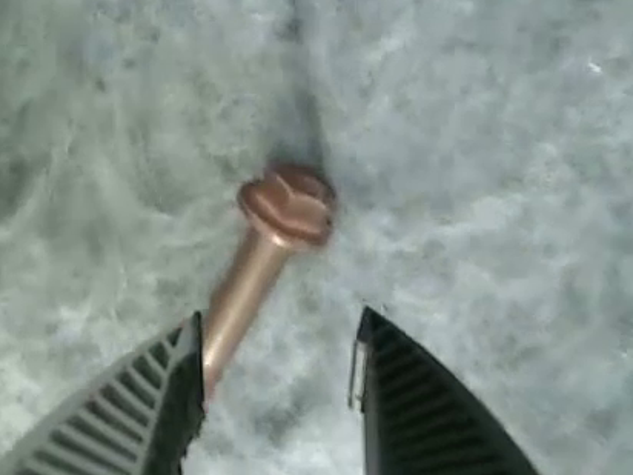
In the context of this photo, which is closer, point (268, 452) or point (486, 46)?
point (486, 46)

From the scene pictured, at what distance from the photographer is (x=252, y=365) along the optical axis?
0.523 ft

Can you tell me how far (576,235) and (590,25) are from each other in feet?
0.134

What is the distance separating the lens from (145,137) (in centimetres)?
13.9

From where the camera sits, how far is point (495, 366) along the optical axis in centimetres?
15.7

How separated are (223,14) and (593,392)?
11.4cm

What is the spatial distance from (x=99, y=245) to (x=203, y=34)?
0.051m

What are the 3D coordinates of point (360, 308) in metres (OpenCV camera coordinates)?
(0.010, 0.015, 0.152)

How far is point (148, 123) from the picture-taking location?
13.7 cm

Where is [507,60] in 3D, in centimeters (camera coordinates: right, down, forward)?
(3.5, -3.2, 13.0)

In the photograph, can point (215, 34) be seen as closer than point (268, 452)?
Yes

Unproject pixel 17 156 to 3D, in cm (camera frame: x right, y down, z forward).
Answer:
(-6.2, -1.7, 14.1)

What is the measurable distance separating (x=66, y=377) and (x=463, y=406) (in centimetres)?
10.3

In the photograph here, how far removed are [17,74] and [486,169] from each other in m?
0.094

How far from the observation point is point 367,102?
134 millimetres

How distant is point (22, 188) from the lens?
0.474 feet

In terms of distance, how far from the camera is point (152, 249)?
0.487 feet

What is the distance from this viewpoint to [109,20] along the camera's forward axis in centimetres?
13.0

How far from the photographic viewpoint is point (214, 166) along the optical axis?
5.54 inches
